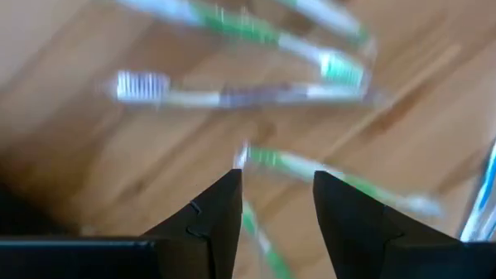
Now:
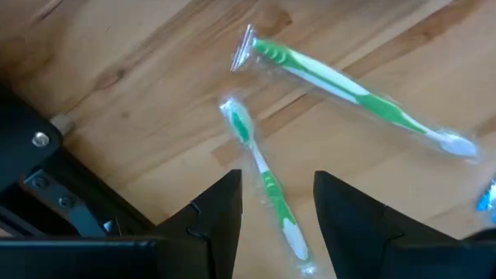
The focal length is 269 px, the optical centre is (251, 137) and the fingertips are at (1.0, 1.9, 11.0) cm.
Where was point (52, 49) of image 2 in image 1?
[81, 177]
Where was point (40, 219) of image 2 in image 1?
out of view
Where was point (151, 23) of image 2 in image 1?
[164, 148]
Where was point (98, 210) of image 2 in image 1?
out of view
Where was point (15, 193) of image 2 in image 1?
out of view
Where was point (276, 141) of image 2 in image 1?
[275, 223]
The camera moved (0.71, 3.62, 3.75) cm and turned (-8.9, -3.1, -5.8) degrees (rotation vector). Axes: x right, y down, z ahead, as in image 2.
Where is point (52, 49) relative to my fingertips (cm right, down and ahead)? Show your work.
In image 1: (81, 177)
Lens distortion: small
Corrected for the turn = (81, 177) rotated by (8.9, 3.1, 5.8) degrees = (101, 118)
Disparity in y = 118 - 49 = 69 px
Pixels from centre = 118 - 137 = -19 px
Depth = (focal length * move down - pixels from centre * move ahead) / disparity = (269 * 3.62 - (-19) * 3.75) / 69 = (973.78 - (-71.25)) / 69 = 1045.03 / 69 = 15.1 cm
Right of the camera: about -11.3 cm
Down from the camera: about -5.1 cm
From the fingertips = (right, down, depth) - fingertips = (-11.3, -5.1, 15.1) - (1.0, 1.9, 11.0) = (-12.3, -7.0, 4.1) cm
Between the fingers? no
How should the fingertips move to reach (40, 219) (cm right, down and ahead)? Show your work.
In image 1: out of view, so can't triangulate
Estimated depth: about 17.3 cm
Right of the camera: about -13.8 cm
Down from the camera: about 5.3 cm
From the fingertips = (right, down, depth) - fingertips = (-13.8, 5.3, 17.3) - (1.0, 1.9, 11.0) = (-14.8, 3.4, 6.3) cm
Between the fingers? no
